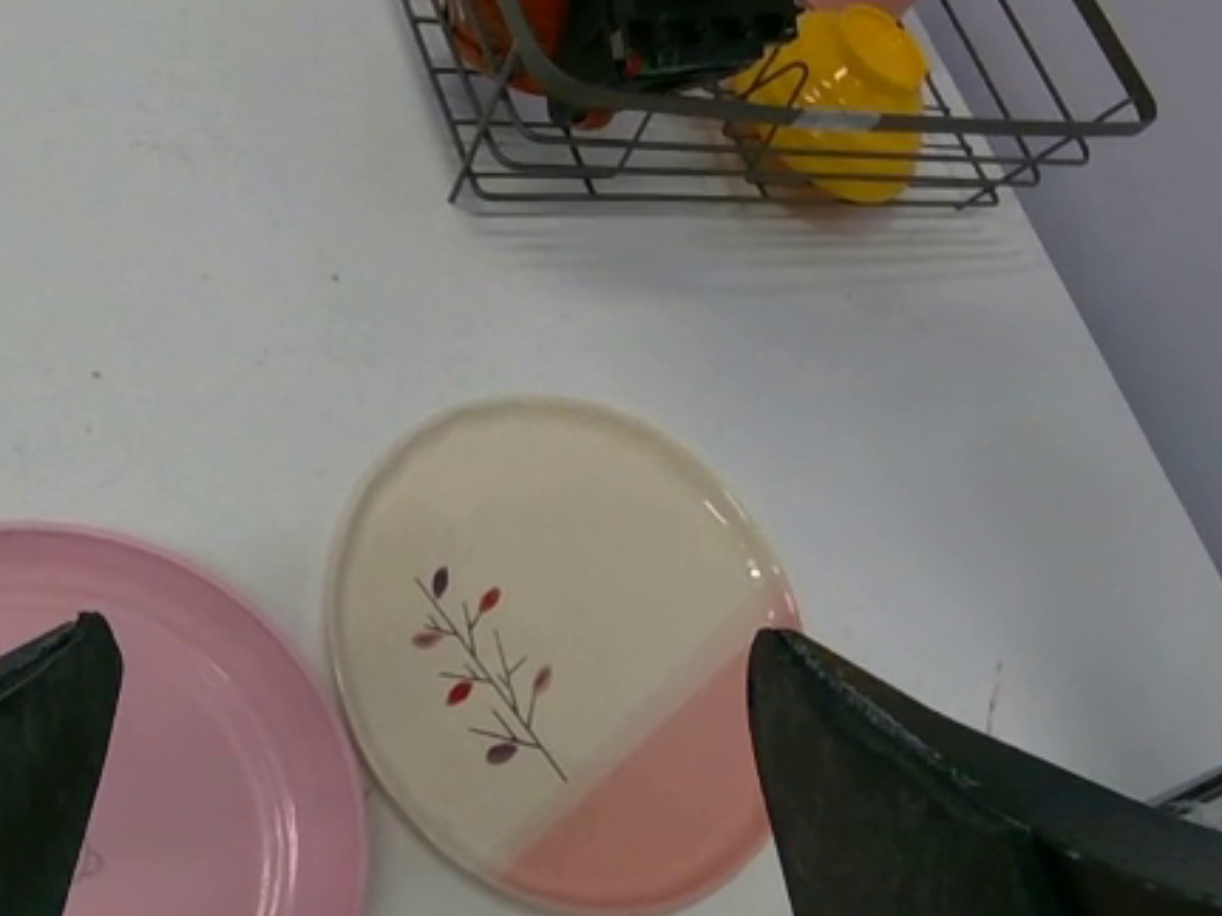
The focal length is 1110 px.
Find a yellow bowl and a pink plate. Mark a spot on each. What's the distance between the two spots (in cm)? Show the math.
Yellow bowl: pixel (851, 69), depth ≈ 56.4 cm
Pink plate: pixel (214, 906), depth ≈ 34.9 cm
Gap across the image ≈ 44.7 cm
Depth gap = 56.4 - 34.9 = 21.5 cm
Distance = √(gap across the image² + depth gap²) = √(44.7² + 21.5²) = 49.6 cm
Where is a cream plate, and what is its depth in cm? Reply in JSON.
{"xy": [554, 591], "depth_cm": 44.2}
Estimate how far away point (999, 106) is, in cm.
72.1
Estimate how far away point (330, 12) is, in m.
0.529
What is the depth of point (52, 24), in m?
0.461
